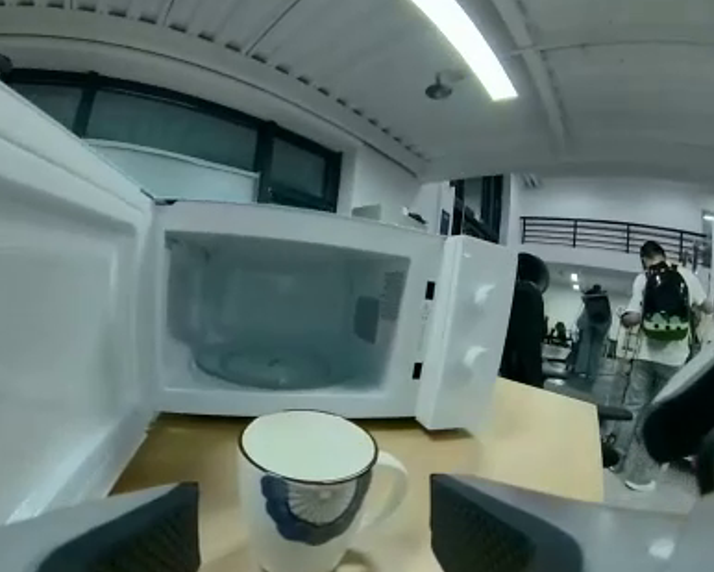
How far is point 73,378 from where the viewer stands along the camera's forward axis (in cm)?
11.8

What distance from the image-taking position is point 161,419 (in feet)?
0.804

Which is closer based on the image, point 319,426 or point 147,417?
point 319,426

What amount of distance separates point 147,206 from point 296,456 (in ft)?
0.847

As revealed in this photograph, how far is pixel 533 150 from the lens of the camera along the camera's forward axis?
2822 millimetres

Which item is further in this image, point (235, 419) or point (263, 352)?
point (263, 352)

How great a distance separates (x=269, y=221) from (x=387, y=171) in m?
3.315

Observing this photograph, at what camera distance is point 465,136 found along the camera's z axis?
9.803ft

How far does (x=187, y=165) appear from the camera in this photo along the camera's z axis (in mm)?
2053

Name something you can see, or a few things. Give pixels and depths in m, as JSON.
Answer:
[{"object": "cup", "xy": [309, 502], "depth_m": 0.096}]

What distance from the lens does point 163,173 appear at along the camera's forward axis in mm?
1916

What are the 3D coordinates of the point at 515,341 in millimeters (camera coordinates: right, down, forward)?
(608, 188, 1010)

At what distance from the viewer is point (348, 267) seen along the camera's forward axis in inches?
22.38

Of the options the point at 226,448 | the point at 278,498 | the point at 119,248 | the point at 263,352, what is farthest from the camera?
the point at 263,352

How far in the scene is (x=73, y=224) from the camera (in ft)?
0.406

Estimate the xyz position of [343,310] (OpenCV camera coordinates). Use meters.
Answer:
(-0.028, 0.048, 0.571)

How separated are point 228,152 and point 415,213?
1.950 m

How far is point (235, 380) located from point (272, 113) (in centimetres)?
277.6
